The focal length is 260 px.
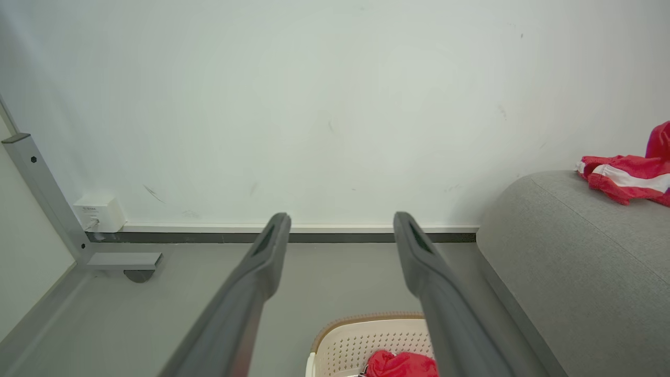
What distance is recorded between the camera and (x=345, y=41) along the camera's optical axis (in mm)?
540

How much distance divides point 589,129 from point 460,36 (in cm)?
48.5

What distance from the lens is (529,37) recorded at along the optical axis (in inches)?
21.87

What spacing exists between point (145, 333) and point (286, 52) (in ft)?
2.257

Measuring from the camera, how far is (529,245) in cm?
52.7

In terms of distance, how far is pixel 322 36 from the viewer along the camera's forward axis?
53.3 centimetres

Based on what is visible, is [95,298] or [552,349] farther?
[95,298]

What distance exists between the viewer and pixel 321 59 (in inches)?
21.89

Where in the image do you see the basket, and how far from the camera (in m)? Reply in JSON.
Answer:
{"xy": [345, 342], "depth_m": 0.461}

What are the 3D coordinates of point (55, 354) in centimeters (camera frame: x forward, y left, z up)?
(48.7, 58.0, -32.3)

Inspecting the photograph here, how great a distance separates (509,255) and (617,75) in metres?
0.549

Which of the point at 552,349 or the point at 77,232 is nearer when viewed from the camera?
the point at 552,349

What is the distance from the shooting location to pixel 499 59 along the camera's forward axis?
1.895 ft

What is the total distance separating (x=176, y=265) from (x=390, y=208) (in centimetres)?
64.1

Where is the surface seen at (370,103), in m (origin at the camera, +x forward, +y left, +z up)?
(0.613, -0.086, 0.231)

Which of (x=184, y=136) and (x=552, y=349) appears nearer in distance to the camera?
(x=552, y=349)

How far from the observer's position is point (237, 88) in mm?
575

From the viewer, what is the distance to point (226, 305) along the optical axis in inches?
2.66
